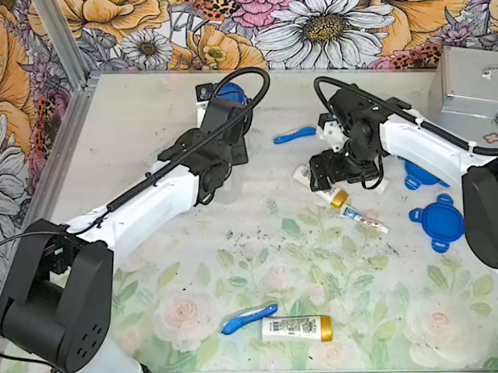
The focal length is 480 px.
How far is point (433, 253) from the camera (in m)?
0.93
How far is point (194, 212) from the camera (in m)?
0.98
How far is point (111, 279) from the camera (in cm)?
47.2
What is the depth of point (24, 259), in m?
0.46
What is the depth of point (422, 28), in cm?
117.5
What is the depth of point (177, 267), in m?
0.91
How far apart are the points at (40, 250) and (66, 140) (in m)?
0.75
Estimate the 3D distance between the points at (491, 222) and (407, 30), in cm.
71.1
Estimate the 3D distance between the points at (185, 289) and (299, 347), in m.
0.23
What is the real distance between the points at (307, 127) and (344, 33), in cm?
25.7
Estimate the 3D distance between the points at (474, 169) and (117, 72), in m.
0.98
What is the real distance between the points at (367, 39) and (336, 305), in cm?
63.9
